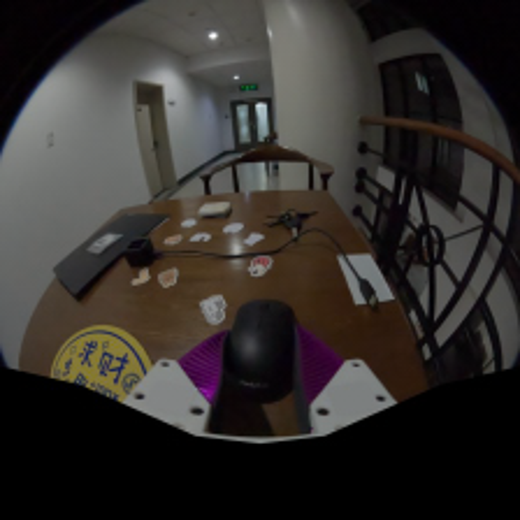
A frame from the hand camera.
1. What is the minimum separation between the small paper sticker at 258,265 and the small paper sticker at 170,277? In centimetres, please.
11
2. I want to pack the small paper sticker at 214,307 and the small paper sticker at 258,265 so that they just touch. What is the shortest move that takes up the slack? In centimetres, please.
5
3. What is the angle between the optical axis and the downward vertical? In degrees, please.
53
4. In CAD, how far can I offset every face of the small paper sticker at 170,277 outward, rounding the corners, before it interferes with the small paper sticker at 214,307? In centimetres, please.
6
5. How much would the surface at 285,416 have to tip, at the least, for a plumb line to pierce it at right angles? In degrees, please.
0
